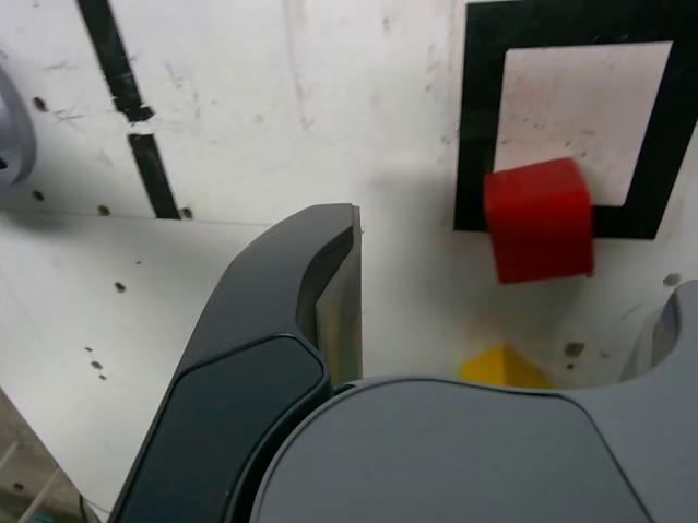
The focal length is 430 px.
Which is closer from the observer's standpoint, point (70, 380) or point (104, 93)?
point (104, 93)

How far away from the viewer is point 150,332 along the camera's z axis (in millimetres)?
344

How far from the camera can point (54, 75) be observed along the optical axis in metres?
0.23

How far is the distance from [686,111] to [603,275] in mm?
83

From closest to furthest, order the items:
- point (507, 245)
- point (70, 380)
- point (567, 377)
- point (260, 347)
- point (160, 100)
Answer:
point (260, 347) < point (507, 245) < point (160, 100) < point (567, 377) < point (70, 380)

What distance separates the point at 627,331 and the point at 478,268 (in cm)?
8.9

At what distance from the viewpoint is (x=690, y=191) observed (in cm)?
18.7

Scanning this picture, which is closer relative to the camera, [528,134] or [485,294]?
[528,134]

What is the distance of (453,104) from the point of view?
7.53 inches

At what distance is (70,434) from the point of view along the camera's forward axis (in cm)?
49.0

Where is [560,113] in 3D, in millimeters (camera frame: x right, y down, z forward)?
(91, -64, 182)

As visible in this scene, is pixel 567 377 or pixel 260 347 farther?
pixel 567 377

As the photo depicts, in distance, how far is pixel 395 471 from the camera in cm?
5.3

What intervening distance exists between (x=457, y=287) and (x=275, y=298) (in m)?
0.18

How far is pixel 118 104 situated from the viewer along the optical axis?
0.766 ft

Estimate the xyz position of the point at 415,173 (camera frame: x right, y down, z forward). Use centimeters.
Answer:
(3.3, -4.4, 21.4)

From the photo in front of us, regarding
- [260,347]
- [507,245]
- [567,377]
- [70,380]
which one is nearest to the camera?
[260,347]

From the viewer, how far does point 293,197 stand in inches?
9.44

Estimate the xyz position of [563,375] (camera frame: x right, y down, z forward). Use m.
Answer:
(0.133, 0.070, 0.263)

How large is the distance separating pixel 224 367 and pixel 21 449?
282.8cm

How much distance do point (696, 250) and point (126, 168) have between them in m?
0.31

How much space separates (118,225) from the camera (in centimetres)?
28.6

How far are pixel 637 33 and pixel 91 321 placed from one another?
405 millimetres
